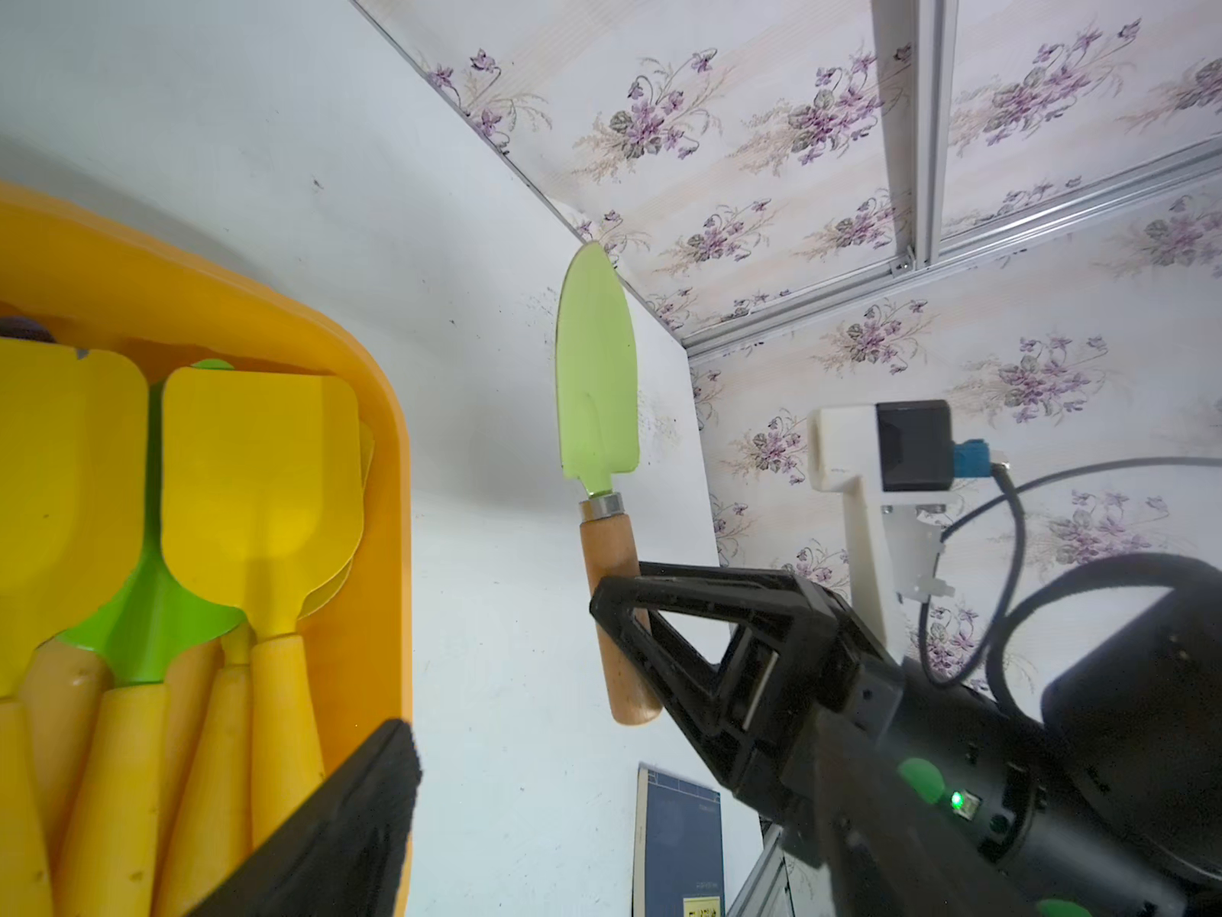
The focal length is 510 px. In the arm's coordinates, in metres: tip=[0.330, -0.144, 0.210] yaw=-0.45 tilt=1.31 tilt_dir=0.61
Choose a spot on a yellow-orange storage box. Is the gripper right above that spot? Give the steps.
Yellow-orange storage box: at (378, 380)
Going straight down, the gripper lands at: (151, 760)
Error right in the image ≈ 0.012 m
Error up in the image ≈ 0.139 m
Image right, in the arm's axes = (cos(yaw), sin(yaw)) = (cos(-0.45), sin(-0.45)) = (0.900, -0.435)
Image up, in the arm's axes = (-sin(yaw), cos(yaw)) = (0.435, 0.900)
Move = error right × image right + error up × image up = 0.012 × (0.900, -0.435) + 0.139 × (0.435, 0.900) = (0.071, 0.120) m
Goal = tip + move = (0.330, -0.144) + (0.071, 0.120) = (0.401, -0.024) m
Length of the move = √(0.071² + 0.120²) = 0.139 m
Lined up (within 0.02 m)? 0.139 ≥ 0.02, so no
